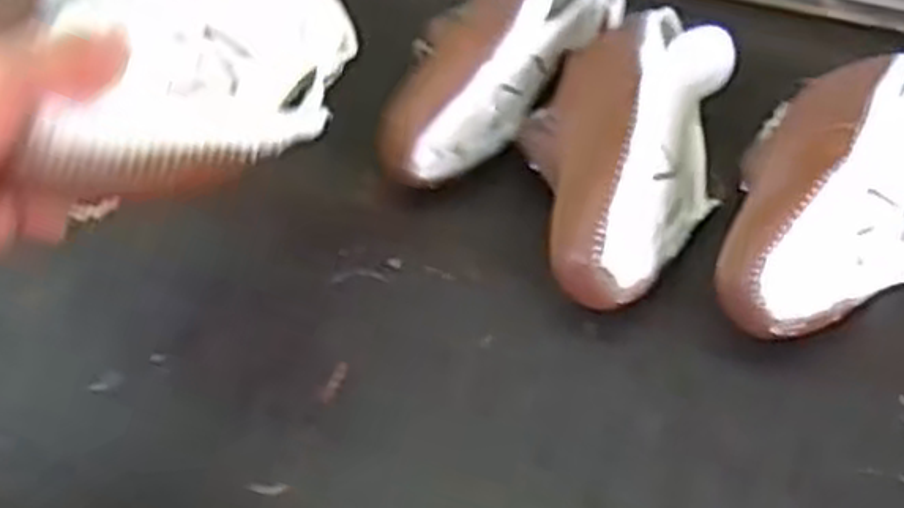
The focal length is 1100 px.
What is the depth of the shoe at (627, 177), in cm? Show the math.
Edges: (726, 31), (557, 284)
Physical span parallel to the image plane ≈ 18.8 cm
Span in the image = √((726 - 557)² + (284 - 31)²) = 304 px
Depth = focal length × physical span / span in the image = 1100 × 18.8 / 304 = 68.0 cm
